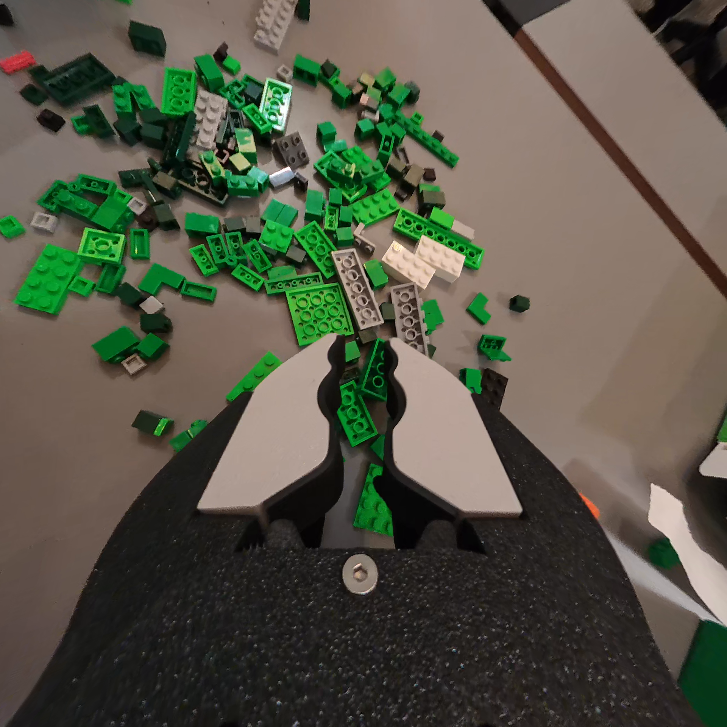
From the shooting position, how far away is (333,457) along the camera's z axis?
73 millimetres

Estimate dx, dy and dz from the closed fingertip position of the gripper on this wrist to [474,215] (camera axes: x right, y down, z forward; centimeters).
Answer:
(7.9, -9.6, 7.5)

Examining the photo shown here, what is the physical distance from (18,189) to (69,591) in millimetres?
190

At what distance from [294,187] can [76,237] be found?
117 mm

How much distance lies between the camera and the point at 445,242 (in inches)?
8.00

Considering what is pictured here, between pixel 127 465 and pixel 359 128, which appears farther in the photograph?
pixel 359 128

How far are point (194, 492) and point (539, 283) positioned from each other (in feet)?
0.794

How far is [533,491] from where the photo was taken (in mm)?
66

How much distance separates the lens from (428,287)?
19.9 cm

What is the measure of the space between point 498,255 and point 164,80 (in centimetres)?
23.0

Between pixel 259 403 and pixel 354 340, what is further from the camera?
pixel 354 340

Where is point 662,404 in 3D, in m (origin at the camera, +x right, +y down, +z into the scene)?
(0.223, 0.030, 0.228)

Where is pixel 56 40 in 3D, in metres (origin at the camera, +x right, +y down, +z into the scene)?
(-0.170, -0.179, 0.169)

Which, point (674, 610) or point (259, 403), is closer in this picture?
point (259, 403)

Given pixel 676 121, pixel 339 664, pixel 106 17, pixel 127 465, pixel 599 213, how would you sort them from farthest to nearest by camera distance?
pixel 676 121, pixel 599 213, pixel 106 17, pixel 127 465, pixel 339 664

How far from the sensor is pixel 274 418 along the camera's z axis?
3.32 inches

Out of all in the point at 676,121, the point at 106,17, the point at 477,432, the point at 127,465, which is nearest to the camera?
the point at 477,432

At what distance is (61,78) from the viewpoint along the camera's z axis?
16.2 centimetres

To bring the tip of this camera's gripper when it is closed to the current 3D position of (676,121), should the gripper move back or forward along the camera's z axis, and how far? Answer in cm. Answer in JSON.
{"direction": "forward", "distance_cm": 15.7}

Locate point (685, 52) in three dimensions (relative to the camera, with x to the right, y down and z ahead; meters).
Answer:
(1.483, -1.429, 1.403)

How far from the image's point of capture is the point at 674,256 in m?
0.262

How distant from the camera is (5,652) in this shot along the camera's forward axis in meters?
0.120

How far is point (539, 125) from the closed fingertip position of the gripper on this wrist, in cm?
26.0

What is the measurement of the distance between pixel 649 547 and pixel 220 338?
0.299 m

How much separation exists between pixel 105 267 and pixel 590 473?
0.308 metres

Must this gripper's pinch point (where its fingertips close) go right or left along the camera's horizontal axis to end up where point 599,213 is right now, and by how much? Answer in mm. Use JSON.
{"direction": "right", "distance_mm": 193}

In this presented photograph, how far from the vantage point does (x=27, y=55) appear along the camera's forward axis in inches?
6.30
